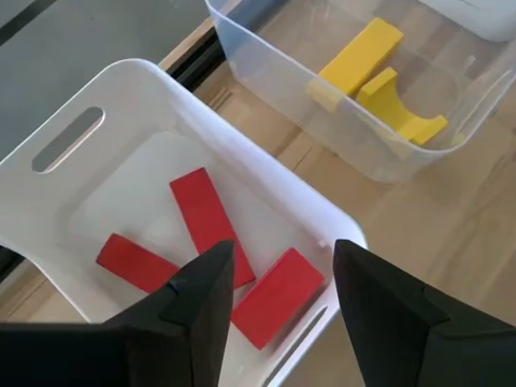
What's the remaining forward stroke to the red bar block at x=283, y=290? Answer in a sentence.
=> For the fingertips to be even with the red bar block at x=283, y=290, the arm must advance 9.0 centimetres.
